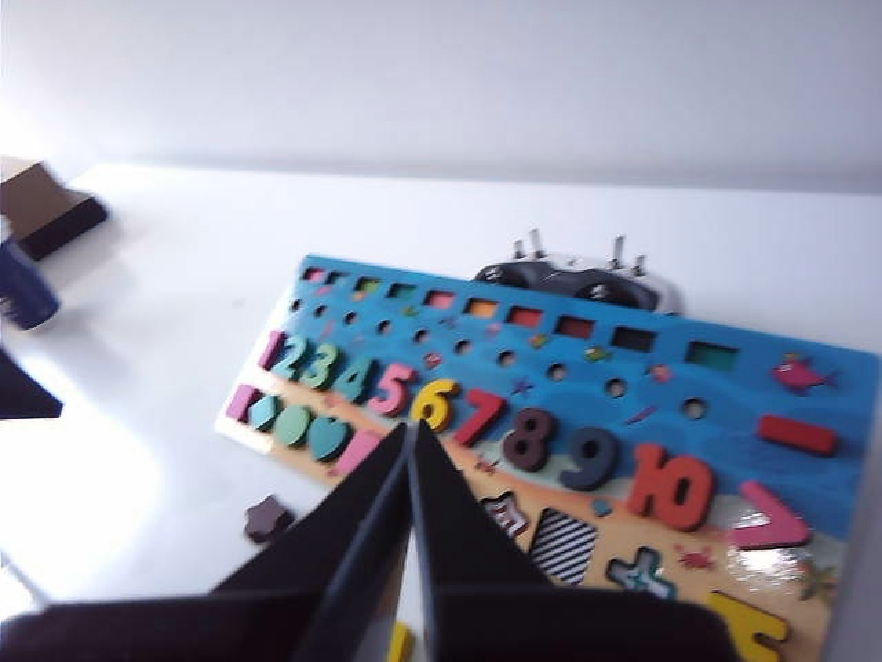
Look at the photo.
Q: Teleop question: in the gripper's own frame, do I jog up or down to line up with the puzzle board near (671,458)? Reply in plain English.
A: In the gripper frame, the vertical direction toward the puzzle board near (671,458) is down.
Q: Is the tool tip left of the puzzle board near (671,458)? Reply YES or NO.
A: YES.
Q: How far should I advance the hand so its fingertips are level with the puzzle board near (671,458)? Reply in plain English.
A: Only counting the approach direction, the puzzle board near (671,458) is forward of the fingertip plane by 0.159 metres.
